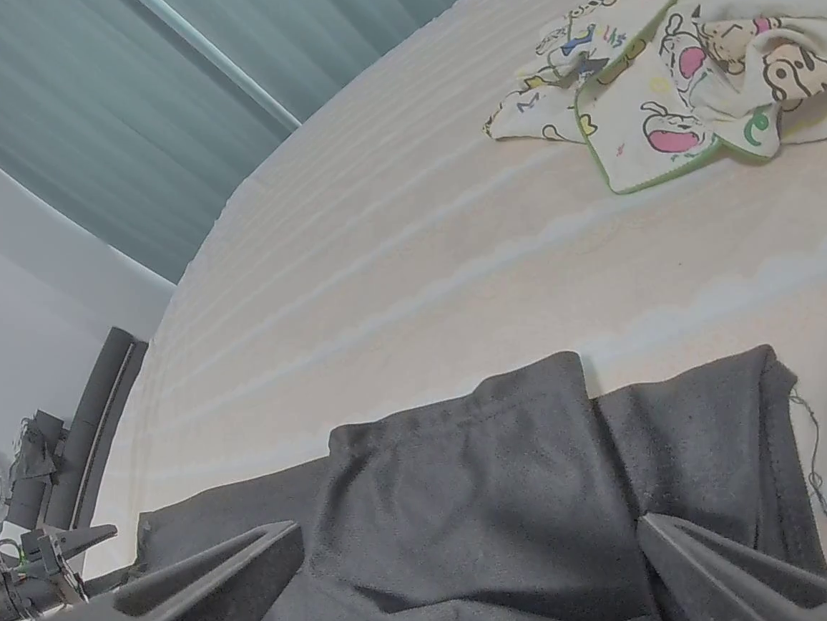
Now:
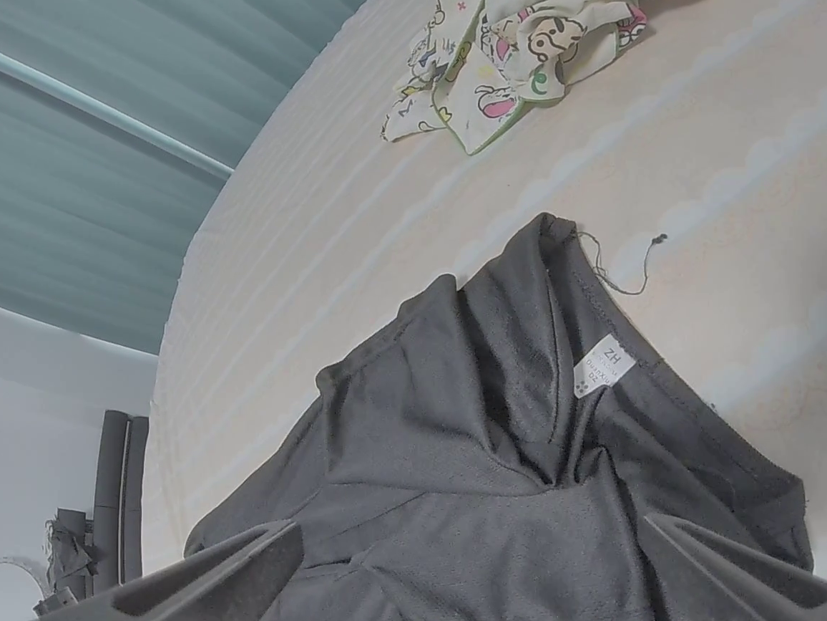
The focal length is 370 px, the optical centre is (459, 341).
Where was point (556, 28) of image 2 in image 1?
[803, 61]
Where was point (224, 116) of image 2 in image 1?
[310, 70]
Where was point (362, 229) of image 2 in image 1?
[430, 244]
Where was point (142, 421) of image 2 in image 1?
[143, 350]
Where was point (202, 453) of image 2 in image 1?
[176, 431]
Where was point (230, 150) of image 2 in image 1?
[305, 105]
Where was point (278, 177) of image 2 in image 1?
[343, 145]
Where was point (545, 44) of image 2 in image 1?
[787, 77]
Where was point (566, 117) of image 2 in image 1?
[781, 192]
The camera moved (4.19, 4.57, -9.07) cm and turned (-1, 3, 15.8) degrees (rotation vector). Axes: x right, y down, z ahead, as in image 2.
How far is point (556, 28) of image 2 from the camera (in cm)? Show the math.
Match in image 1: (803, 61)
Lens distortion: too large to triangulate
Estimated depth ≈ 19.2 cm
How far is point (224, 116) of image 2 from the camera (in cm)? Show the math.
Match in image 1: (310, 70)
Lens distortion: too large to triangulate
Estimated depth ≈ 119.9 cm
